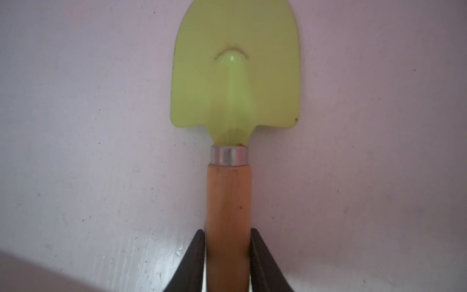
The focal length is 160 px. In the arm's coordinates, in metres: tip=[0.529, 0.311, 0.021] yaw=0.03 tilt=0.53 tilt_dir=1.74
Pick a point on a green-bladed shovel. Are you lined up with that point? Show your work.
Green-bladed shovel: at (235, 76)
Spot straight below the gripper: (226, 239)
Error right in the image ≈ 0.006 m
Error up in the image ≈ 0.082 m
Image right, in the arm's axes = (cos(yaw), sin(yaw)) = (cos(0.03), sin(0.03)) = (1.000, 0.030)
Image up, in the arm's axes = (-sin(yaw), cos(yaw)) = (-0.030, 1.000)
Move = error right × image right + error up × image up = 0.006 × (1.000, 0.030) + 0.082 × (-0.030, 1.000) = (0.004, 0.082) m
Goal = tip + move = (0.529, 0.311) + (0.004, 0.082) = (0.533, 0.393) m
Distance to move = √(0.004² + 0.082²) = 0.082 m
Lined up (within 0.02 m)? 0.082 ≥ 0.02, so no
